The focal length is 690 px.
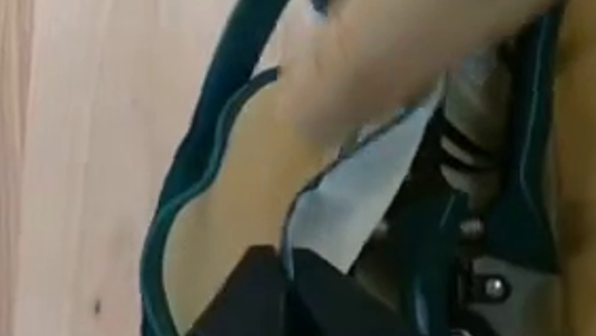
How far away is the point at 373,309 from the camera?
8.4cm

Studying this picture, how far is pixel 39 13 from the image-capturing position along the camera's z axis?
0.823ft

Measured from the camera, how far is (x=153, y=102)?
0.806 feet

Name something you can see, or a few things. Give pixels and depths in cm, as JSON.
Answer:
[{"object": "handle", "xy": [523, 178], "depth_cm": 21.7}]

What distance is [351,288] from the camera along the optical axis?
90 mm

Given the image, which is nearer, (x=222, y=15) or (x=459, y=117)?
(x=459, y=117)

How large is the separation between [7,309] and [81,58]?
9.4 cm

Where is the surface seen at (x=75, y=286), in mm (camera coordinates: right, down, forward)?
(-78, 41, 232)

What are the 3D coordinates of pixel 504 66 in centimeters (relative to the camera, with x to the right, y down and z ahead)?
(6.6, -3.3, 23.0)

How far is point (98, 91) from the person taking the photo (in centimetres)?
24.6

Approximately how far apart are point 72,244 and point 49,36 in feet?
0.26

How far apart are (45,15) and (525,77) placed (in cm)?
17.1

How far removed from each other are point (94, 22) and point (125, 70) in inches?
0.91

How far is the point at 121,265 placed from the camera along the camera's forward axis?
0.23m

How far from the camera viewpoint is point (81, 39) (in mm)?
250

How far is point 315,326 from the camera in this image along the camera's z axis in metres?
0.08
